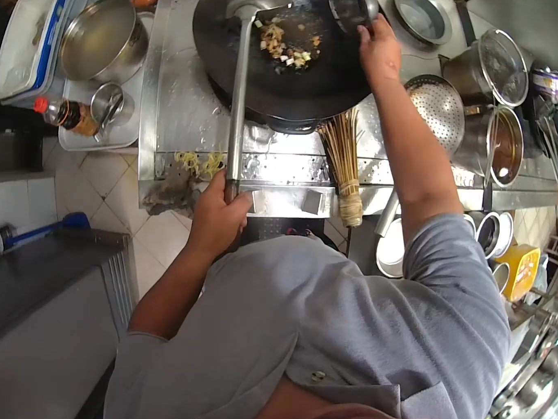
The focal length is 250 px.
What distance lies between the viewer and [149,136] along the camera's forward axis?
59.0cm

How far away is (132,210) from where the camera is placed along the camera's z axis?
1310 millimetres

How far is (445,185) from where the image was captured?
299 millimetres

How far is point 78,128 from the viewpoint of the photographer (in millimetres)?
483

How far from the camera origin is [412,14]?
0.615 m

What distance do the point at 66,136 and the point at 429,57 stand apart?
1237 mm

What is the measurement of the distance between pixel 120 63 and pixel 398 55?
673mm

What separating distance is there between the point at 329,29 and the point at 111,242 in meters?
1.468

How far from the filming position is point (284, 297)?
0.281m

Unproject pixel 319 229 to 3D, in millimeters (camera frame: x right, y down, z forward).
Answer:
(226, 116, 1411)

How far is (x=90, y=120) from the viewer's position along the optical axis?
0.531m

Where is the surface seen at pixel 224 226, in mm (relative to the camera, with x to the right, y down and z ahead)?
(-73, 23, 334)

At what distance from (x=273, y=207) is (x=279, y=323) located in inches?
15.85

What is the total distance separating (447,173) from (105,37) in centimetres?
81.6

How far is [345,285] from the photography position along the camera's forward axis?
272 mm

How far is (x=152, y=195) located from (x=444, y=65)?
0.972 m

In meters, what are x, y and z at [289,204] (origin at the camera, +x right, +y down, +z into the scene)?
(0.025, -0.013, 0.619)

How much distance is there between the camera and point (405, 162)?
13.02 inches
